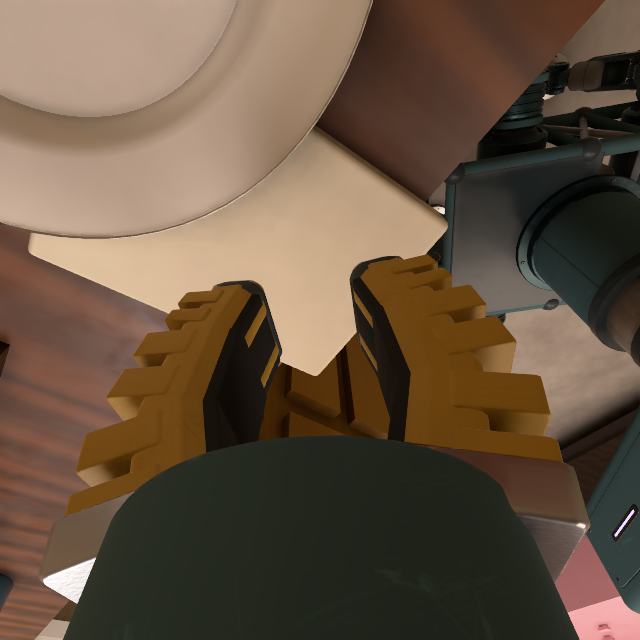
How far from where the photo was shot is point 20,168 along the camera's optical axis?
138mm

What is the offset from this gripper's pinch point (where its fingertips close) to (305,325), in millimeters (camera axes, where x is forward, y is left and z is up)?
(108, 7, 0)

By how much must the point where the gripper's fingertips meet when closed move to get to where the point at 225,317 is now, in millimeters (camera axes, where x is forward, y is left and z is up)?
(-16, 24, 4)

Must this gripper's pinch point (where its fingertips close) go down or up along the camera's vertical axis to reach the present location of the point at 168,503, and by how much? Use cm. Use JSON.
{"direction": "down", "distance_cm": 1.9}

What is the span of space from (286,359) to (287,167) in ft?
0.393

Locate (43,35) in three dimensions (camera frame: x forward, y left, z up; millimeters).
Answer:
(131, 98, 100)

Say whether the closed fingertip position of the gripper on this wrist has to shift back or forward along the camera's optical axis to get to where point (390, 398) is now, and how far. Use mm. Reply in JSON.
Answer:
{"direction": "back", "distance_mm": 24}

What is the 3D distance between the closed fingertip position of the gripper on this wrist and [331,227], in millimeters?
86

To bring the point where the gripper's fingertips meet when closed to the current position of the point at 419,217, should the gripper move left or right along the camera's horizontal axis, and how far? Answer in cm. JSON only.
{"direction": "right", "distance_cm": 5.2}

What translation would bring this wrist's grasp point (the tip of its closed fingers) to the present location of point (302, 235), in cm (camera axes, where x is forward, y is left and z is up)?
(7.2, 0.7, 4.6)

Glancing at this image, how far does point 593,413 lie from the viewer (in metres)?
1.672

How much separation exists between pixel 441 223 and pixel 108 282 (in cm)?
18.1

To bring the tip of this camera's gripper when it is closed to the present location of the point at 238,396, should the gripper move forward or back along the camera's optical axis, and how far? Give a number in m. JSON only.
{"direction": "back", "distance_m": 0.024}

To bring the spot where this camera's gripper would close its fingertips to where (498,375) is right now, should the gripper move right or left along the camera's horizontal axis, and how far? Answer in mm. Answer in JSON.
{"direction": "right", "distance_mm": 35}

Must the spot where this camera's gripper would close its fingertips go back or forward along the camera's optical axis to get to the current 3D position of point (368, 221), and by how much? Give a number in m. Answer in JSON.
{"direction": "forward", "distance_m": 0.069}

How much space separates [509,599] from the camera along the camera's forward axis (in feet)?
0.120

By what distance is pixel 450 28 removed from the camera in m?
0.156

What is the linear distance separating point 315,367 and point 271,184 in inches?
4.78

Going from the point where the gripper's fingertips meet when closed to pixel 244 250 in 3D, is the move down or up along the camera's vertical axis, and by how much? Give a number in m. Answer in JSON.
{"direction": "up", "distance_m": 0.039}

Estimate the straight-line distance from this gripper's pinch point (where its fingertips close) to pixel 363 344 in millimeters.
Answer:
17
